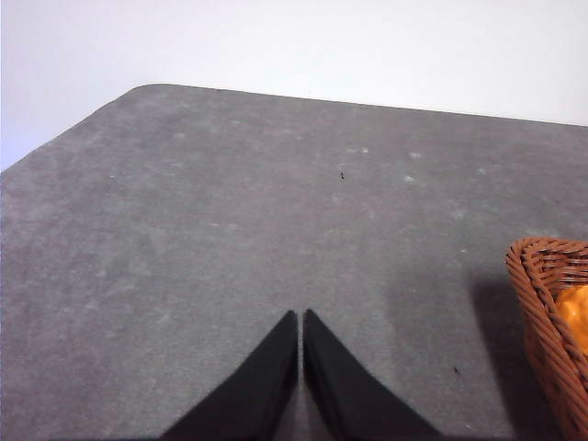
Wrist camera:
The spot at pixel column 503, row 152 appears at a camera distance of 59 centimetres.
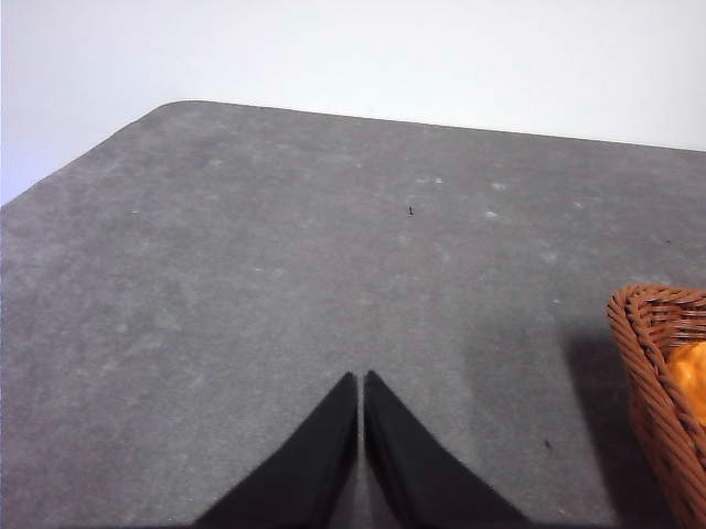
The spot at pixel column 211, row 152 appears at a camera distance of 57 centimetres.
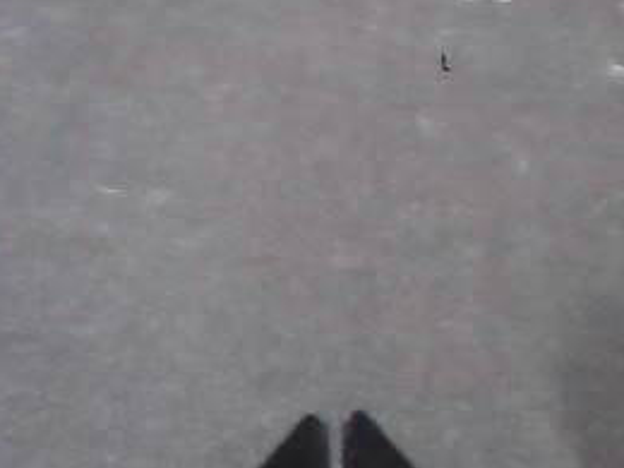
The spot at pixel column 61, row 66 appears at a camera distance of 45 centimetres.
